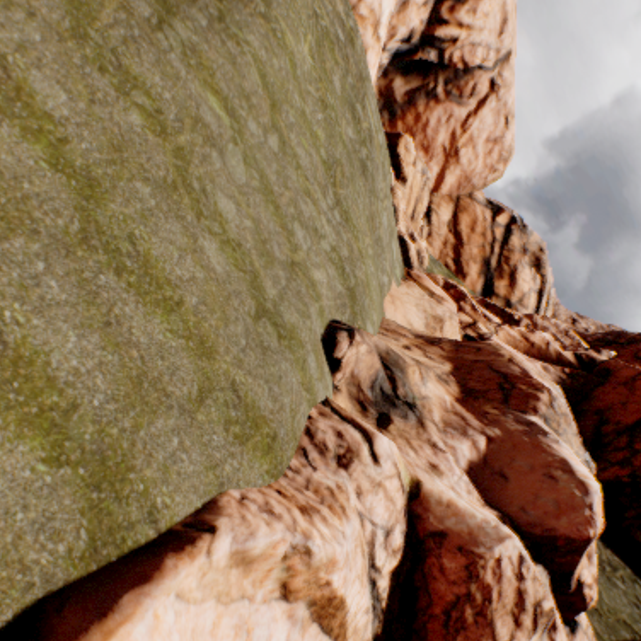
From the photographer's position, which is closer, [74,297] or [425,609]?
[74,297]

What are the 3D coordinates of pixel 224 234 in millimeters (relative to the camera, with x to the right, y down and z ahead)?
(-2047, -1786, 11797)

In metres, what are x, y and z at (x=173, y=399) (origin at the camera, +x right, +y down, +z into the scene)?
(-2.26, 1.25, 8.35)

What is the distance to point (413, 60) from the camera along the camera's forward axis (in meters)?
49.2

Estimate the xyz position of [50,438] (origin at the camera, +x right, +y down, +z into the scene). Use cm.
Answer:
(-320, 143, 644)

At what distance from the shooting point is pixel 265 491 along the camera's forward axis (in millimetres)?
9319

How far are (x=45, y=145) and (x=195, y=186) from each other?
138 inches

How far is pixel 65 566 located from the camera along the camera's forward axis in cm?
598

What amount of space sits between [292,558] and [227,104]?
35.9 ft

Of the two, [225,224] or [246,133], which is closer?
[225,224]

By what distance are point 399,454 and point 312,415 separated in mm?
2427

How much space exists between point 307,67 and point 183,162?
11.6 meters

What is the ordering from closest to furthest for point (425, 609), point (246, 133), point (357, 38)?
point (425, 609)
point (246, 133)
point (357, 38)

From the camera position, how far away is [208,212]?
38.1 feet

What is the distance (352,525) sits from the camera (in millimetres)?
9979

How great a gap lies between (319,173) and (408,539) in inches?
484

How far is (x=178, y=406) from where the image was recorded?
27.6 feet

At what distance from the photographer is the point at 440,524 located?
41.2ft

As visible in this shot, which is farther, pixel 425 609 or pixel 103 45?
pixel 425 609

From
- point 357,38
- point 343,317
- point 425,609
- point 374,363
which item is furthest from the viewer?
point 357,38

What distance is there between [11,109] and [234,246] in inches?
193

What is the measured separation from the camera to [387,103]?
5143 cm

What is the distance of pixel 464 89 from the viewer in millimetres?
52986
